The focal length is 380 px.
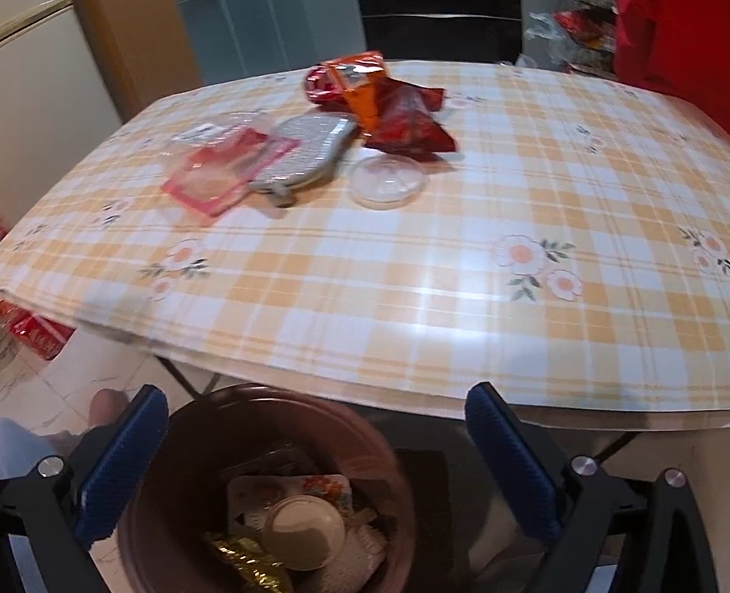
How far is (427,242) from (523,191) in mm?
109

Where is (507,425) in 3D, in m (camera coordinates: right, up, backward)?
(0.038, -0.033, -0.089)

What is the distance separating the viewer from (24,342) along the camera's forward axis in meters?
0.776

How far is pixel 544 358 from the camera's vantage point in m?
0.198

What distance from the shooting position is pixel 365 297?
0.241 meters

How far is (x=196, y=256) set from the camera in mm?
289

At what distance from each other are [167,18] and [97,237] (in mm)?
1058

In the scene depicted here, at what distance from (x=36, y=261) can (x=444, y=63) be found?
0.692 m

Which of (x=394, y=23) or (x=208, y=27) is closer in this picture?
(x=208, y=27)

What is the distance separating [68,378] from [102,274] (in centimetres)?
82.9

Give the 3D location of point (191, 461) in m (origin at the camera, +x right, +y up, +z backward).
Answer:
(-0.178, -0.177, -0.338)

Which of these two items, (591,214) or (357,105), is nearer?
(591,214)

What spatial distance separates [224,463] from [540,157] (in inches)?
18.43

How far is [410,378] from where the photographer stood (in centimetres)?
20.2

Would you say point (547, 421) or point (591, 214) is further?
point (591, 214)

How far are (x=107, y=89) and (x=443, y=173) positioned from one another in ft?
3.651

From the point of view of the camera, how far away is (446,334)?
8.51 inches

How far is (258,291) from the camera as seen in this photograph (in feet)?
0.839

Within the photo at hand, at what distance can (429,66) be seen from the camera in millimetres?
546

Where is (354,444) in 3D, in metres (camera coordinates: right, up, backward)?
(-0.007, -0.134, -0.323)

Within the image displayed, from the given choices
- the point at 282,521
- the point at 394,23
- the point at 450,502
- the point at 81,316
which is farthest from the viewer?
the point at 394,23

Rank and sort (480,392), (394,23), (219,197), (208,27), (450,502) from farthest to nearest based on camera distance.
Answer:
(394,23) > (208,27) > (450,502) > (219,197) > (480,392)

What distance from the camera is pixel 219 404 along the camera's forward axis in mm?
323
